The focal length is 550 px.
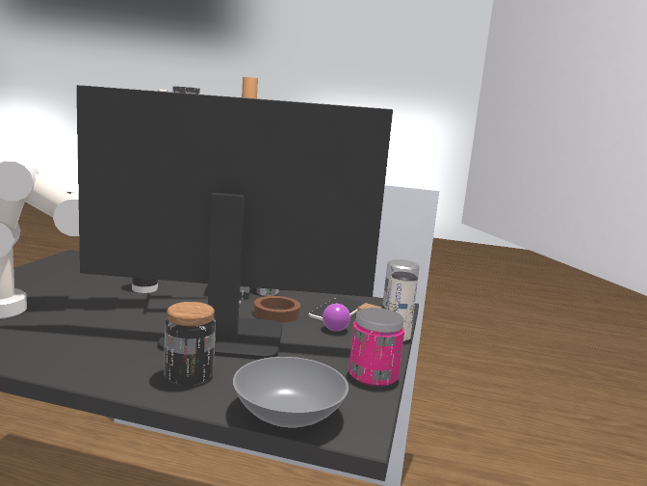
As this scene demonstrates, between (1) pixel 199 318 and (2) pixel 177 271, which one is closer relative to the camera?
(1) pixel 199 318

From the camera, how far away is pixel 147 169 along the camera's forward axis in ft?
3.216

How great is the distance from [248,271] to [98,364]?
11.90 inches

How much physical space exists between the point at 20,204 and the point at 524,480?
1702 millimetres

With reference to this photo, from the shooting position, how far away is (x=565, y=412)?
2315 millimetres

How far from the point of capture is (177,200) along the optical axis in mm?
993

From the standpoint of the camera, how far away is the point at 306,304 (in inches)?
50.48

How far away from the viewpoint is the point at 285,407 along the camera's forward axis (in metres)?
0.821

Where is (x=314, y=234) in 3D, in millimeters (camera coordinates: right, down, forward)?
(-18, -15, 1009)

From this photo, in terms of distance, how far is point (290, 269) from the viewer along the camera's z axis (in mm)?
1024

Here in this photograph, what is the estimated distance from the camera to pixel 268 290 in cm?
130.4

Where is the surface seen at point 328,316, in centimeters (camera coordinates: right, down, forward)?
(1.0, 14.8, 111.3)

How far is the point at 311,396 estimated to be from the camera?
850mm

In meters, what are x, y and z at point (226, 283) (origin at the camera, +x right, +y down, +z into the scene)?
(-0.177, 0.073, 1.002)

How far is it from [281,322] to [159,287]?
34.2cm

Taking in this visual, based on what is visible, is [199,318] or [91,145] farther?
[91,145]

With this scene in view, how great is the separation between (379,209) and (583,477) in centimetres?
144.7

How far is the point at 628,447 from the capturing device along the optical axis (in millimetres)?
2094

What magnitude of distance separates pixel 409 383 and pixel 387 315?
0.792m

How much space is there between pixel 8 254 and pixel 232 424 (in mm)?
603
